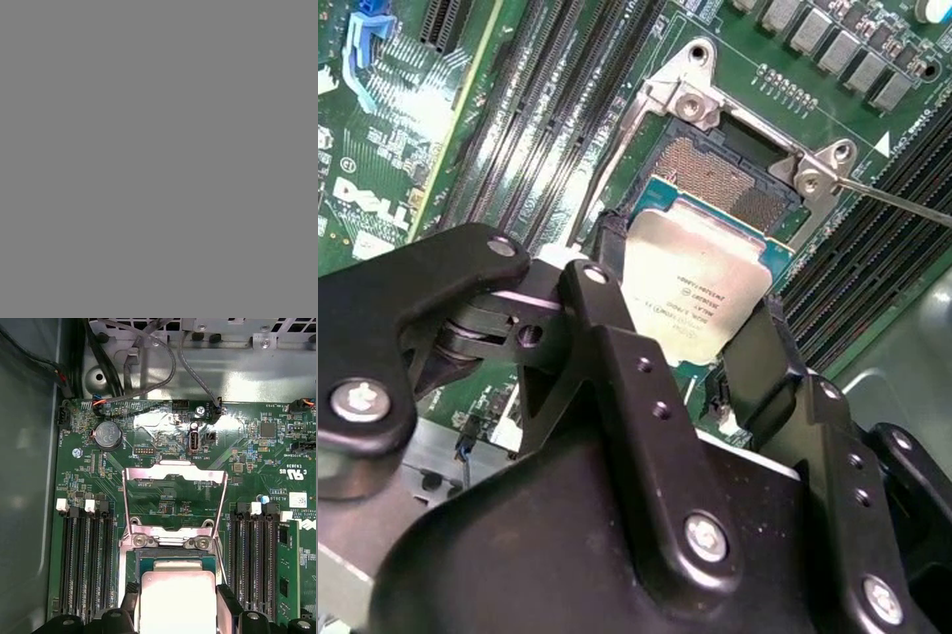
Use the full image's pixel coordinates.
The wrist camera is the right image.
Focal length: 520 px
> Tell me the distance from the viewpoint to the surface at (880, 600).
67 millimetres.
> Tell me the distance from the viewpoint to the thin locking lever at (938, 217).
126 millimetres.
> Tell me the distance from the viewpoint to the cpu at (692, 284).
146 millimetres.
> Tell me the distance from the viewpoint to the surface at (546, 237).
184 millimetres.
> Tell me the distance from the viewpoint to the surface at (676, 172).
170 millimetres.
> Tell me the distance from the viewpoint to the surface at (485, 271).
97 millimetres.
